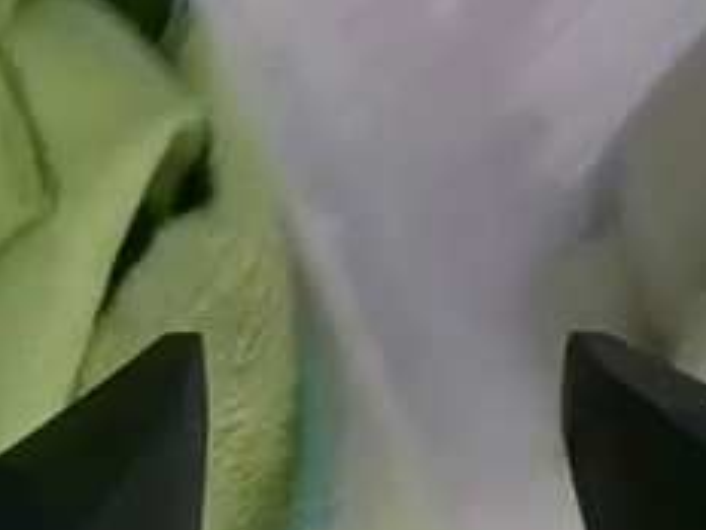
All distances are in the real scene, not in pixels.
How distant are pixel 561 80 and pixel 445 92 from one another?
3.0cm

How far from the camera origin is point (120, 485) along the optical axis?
0.071 m

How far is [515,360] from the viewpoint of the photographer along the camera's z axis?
0.881 ft

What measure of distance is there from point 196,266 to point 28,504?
0.311ft

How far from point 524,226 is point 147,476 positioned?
0.199 metres

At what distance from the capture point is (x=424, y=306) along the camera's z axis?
0.883ft

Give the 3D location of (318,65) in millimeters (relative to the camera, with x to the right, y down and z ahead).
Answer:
(-10, -54, 265)

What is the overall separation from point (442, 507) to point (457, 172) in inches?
3.56

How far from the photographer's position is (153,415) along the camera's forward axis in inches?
3.25

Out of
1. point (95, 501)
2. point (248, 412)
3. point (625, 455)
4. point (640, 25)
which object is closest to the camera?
point (95, 501)

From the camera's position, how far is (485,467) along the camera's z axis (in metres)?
0.272

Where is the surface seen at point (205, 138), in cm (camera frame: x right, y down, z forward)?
(-2.5, -2.1, 16.4)

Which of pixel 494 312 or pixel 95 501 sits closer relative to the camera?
pixel 95 501

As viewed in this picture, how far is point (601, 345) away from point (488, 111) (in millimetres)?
166

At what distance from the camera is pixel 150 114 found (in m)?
0.161

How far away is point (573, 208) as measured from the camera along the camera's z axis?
0.863 feet

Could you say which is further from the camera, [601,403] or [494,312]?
[494,312]

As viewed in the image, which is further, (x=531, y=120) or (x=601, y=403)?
(x=531, y=120)

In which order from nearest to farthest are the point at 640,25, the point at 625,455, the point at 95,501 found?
the point at 95,501 < the point at 625,455 < the point at 640,25

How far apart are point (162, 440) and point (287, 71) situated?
0.196m

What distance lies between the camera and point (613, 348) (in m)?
0.103

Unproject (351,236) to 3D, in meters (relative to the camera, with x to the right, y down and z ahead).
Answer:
(-0.001, -0.008, 0.269)

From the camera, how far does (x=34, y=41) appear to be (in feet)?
0.563
